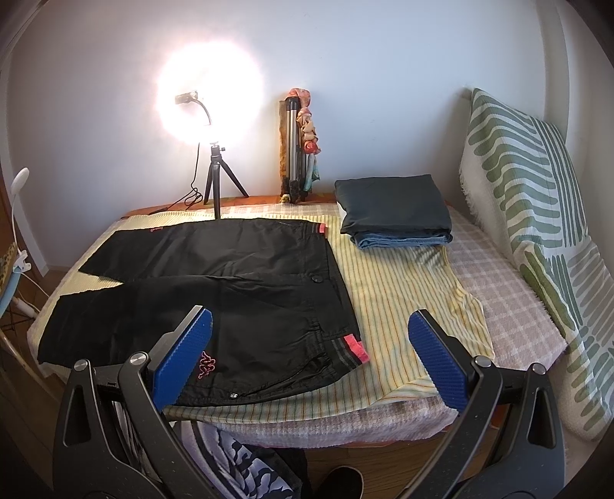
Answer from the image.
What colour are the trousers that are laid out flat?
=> Black
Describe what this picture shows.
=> Two gripper arms with blue pads reach toward black trousers spread out on a cloth-covered surface, with folded clothes, a lit lamp on a tripod and a green and white patterned cover around them.
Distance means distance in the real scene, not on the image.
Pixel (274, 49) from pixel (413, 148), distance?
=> 51.2 centimeters
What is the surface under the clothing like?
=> The clothing is on a flat surface covered with striped and checked cloths.
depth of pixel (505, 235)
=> 48.0 centimeters
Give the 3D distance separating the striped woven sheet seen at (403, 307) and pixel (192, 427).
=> 34.2 centimeters
